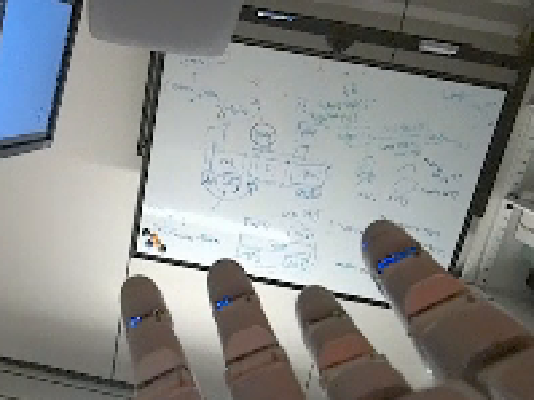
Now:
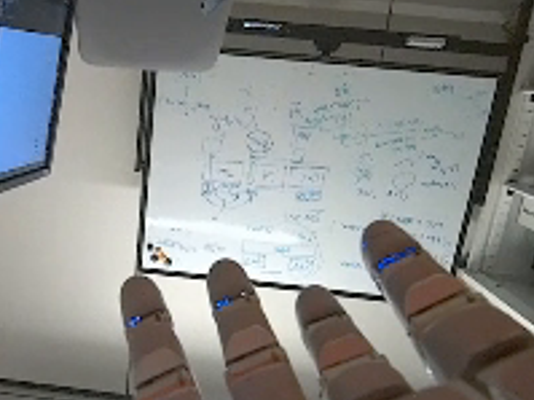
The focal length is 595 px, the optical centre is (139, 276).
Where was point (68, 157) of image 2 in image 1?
[69, 132]
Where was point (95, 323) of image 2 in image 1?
[84, 304]
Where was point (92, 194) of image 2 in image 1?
[90, 174]
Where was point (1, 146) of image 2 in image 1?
[2, 112]
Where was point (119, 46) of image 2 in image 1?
[129, 24]
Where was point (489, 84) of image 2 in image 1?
[498, 96]
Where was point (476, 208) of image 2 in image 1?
[474, 219]
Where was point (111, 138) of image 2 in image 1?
[113, 119]
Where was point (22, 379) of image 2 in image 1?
[7, 356]
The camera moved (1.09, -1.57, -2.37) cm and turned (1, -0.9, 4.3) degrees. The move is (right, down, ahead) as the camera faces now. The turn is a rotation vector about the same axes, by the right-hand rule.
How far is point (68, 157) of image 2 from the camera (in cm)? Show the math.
In image 1: (69, 132)
Lens distortion: small, but non-square pixels can throw off triangulation
Depth by eye ~ 242.2 cm
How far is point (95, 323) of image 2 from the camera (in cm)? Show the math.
In image 1: (84, 304)
Lens distortion: small
With the camera's turn undone = (84, 304) rotated by (-1, 0.9, -4.3) degrees = (96, 318)
Disparity in y = 318 - 323 = -5 px, too small to triangulate
Depth by eye ~ 271.0 cm
